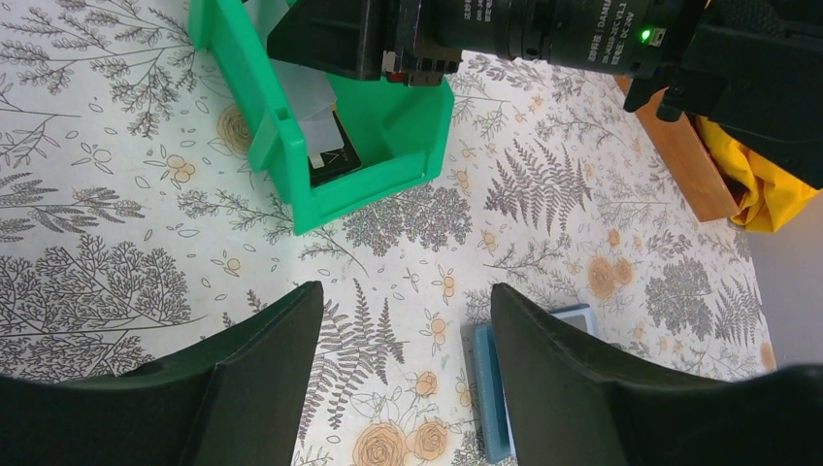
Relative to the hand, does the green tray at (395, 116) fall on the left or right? Left, as far as I can tell.
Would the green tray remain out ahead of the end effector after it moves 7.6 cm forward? yes
